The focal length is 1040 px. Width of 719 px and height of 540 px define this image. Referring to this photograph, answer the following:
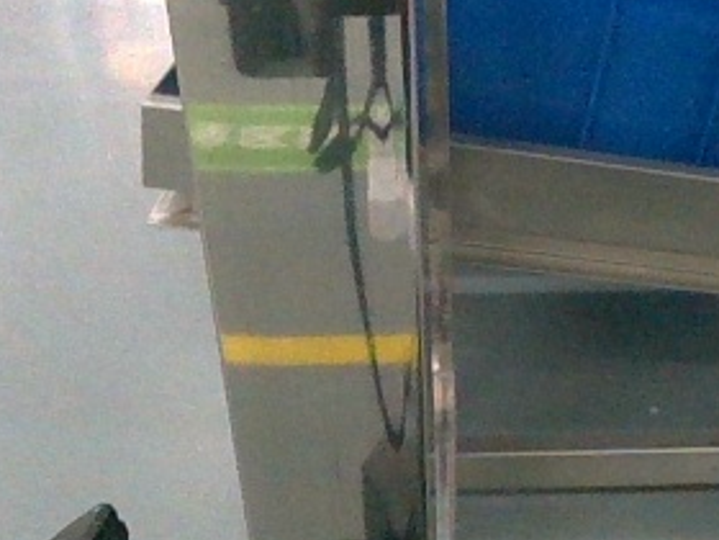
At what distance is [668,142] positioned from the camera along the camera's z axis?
33.90 inches

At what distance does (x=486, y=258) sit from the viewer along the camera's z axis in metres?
0.88

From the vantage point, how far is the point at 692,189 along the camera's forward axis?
0.82m

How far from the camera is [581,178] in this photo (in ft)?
2.69

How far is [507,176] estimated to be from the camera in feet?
2.71

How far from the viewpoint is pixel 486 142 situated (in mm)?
828

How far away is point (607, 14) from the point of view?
0.81 meters

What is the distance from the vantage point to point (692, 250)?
847mm

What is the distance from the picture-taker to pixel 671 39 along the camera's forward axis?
0.82 meters
